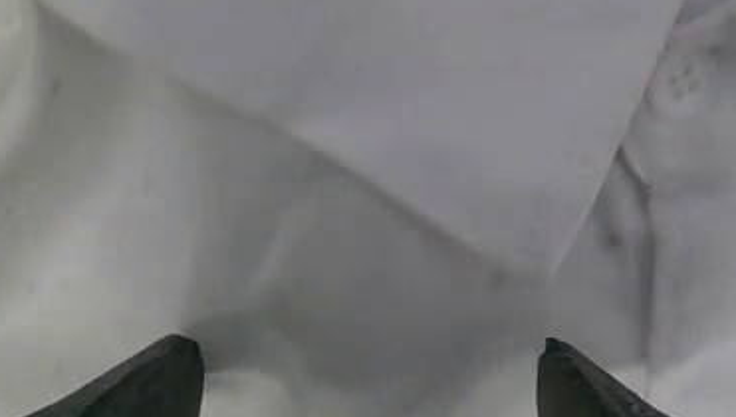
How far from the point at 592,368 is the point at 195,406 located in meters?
0.068

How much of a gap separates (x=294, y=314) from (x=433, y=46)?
0.170 ft

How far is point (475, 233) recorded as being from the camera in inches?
5.65

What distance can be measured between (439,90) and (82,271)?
0.066 metres

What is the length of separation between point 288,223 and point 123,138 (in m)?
0.029

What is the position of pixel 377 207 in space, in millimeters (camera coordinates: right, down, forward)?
(2, 0, 142)

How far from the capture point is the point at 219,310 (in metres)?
0.149

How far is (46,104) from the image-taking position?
13.3 cm

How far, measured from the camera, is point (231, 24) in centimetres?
12.9

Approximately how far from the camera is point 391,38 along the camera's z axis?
130 millimetres

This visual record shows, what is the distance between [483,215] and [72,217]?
0.067 meters

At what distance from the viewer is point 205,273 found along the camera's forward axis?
0.145 meters

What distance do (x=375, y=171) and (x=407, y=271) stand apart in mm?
19

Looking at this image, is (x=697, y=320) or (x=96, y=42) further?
(x=697, y=320)

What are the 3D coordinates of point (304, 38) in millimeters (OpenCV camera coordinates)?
(-9, -25, 130)

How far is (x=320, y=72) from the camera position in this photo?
13.2cm

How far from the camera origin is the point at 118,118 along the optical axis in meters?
0.135

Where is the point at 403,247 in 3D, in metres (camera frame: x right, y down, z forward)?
(0.006, 0.007, 0.145)

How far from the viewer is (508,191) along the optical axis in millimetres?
141

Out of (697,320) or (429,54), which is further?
(697,320)
